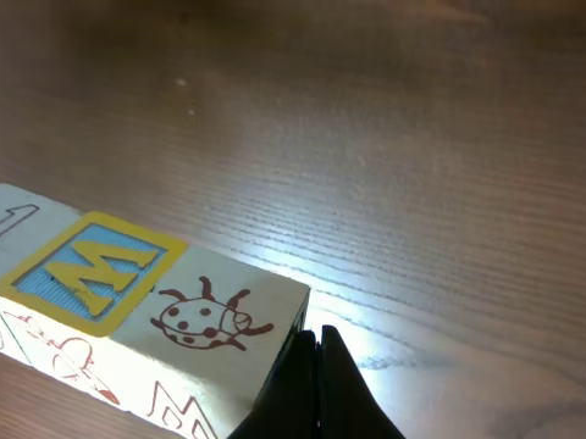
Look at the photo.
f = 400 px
What's the distance from my viewpoint to point 254,54?
[A] 0.474 m [B] 0.101 m [C] 0.219 m
[C] 0.219 m
So which is further, point 134,238 or point 68,70?
[A] point 134,238 [B] point 68,70
[B] point 68,70
What's the range from the camera to point 160,401?
[A] 0.089 m [B] 0.056 m
[A] 0.089 m
